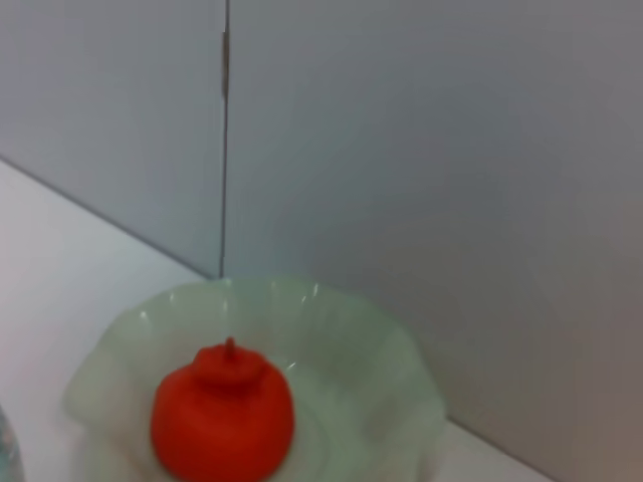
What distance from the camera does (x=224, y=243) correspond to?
510 millimetres

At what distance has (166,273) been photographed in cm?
53.9

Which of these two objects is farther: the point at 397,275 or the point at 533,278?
the point at 397,275

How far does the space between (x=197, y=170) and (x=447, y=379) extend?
0.253 metres

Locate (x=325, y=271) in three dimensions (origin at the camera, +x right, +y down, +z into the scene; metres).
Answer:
(-0.002, 0.022, 0.453)

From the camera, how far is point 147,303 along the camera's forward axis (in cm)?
40.8

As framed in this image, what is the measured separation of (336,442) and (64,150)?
15.54 inches

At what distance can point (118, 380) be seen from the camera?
1.211 feet

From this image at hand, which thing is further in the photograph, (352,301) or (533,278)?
(352,301)

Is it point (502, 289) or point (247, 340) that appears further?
point (247, 340)

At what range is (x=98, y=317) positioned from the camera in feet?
1.578

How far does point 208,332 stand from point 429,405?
0.529 ft

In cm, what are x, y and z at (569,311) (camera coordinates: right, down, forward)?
(13.7, 4.0, 35.0)

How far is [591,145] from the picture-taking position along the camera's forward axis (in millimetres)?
308

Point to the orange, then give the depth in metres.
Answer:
[223, 417], 0.347 metres

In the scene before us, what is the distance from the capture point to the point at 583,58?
295 mm

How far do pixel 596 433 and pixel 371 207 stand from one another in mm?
195

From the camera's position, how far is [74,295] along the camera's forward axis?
19.70 inches

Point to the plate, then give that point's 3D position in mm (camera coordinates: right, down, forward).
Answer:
[402,360], at (48, 77, 397)
